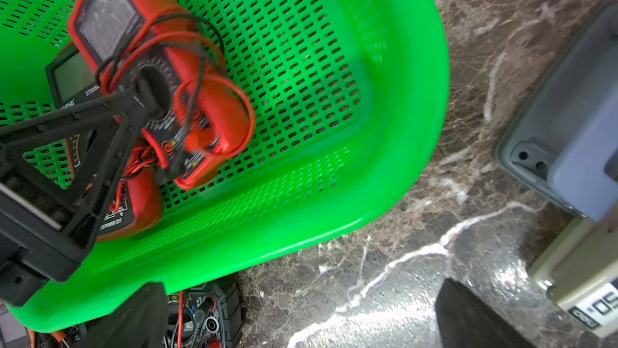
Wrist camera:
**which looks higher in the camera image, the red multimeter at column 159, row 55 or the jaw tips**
the red multimeter at column 159, row 55

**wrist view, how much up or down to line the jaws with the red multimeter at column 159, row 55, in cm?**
up by 4.1 cm

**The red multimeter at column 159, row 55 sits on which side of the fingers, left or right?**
left

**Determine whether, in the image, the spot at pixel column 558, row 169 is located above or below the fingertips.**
above

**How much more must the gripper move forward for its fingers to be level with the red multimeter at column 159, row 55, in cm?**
15.5 cm

